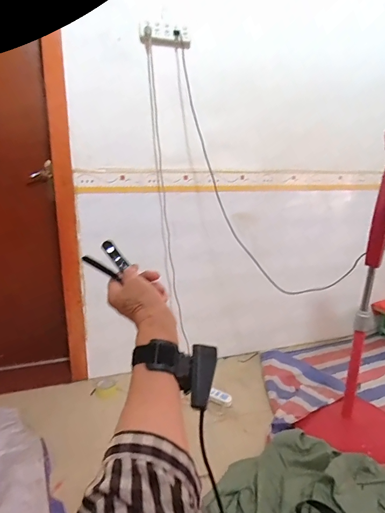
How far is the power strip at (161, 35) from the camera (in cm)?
152.7
